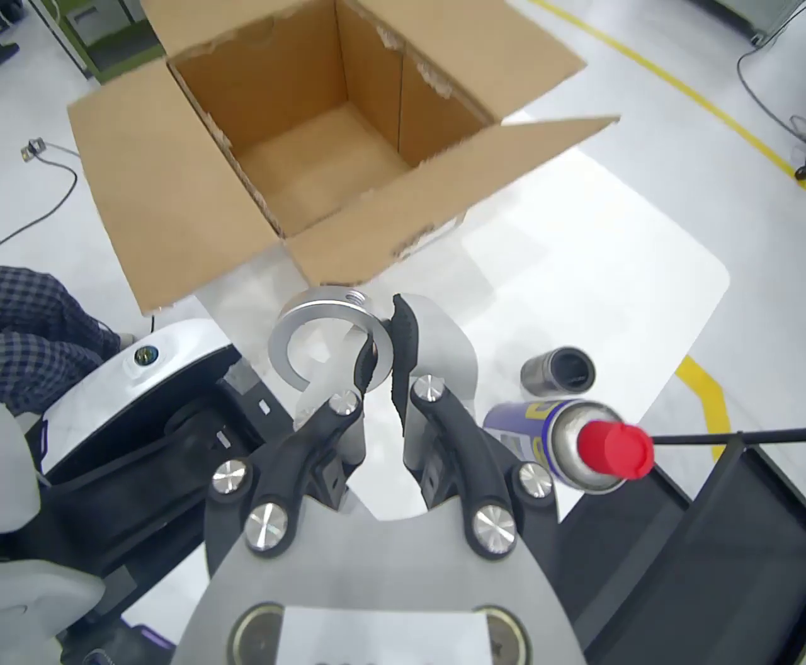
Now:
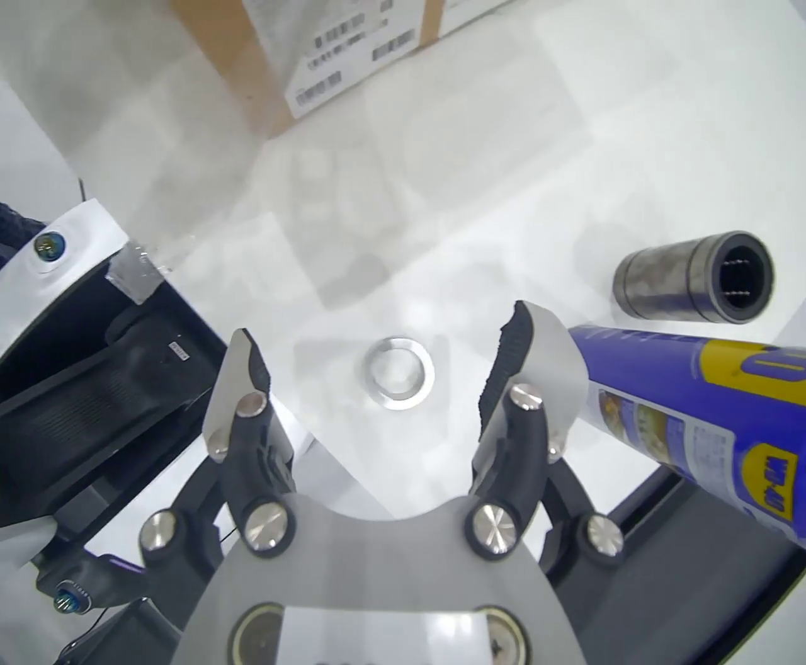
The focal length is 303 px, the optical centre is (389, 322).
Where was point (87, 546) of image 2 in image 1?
[122, 616]
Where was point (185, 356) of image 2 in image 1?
[227, 444]
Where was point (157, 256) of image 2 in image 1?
[257, 368]
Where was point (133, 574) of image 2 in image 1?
[160, 647]
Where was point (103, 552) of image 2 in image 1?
[137, 622]
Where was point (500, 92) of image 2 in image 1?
[446, 277]
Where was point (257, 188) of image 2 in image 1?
[316, 331]
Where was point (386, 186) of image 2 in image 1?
hidden
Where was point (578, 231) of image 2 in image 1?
[495, 348]
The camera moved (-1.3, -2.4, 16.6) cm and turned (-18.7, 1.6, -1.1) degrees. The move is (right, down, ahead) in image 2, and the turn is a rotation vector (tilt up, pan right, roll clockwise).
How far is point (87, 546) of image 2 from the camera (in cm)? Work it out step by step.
In image 1: (122, 616)
Lens distortion: too large to triangulate
Depth ≈ 43.9 cm
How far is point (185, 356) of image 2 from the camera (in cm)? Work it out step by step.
In image 1: (227, 444)
Lens distortion: small
With the camera's turn undone = (227, 444) rotated by (18.7, -1.6, 1.1) degrees = (227, 337)
Parallax in x = 227 - 185 = 42 px
Pixels from centre = 227 - 389 = -162 px
Depth = (focal length × move right - pixels from centre × move ahead) / parallax = (303 × (-1.3) - (-162) × 16.6) / 42 = (-393.9 - (-2689.2)) / 42 = 2295.3 / 42 = 54.7 cm
